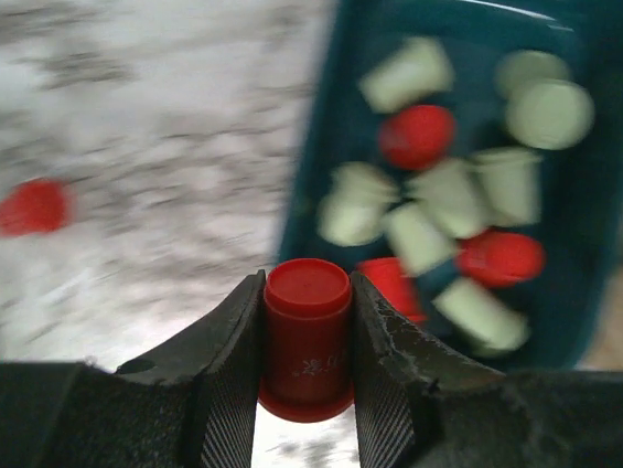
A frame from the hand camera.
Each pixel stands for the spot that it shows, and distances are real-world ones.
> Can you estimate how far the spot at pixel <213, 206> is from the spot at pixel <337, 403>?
~7.7 inches
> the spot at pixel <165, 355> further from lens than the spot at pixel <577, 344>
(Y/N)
N
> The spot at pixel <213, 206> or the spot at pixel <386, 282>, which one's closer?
the spot at pixel <386, 282>
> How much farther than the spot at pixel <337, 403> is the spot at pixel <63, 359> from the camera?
~6.9 inches
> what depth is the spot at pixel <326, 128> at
~10.0 inches
